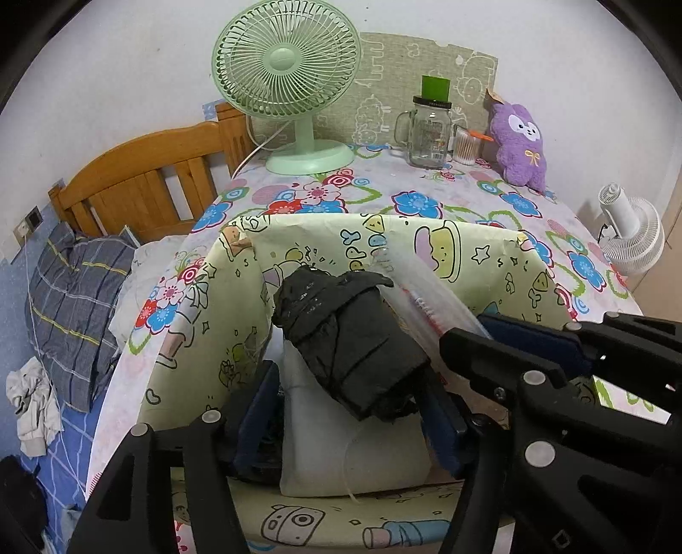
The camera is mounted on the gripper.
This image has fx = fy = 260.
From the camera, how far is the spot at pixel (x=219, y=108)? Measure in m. 0.428 meters.
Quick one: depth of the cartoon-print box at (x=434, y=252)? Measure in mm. 156 millimeters.
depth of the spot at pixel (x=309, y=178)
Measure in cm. 41.3 centimeters.
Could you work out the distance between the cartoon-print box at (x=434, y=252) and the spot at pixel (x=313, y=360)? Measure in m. 0.101 meters.
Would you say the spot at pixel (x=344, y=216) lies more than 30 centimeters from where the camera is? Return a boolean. False
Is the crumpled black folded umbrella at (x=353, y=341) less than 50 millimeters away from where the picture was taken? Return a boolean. False
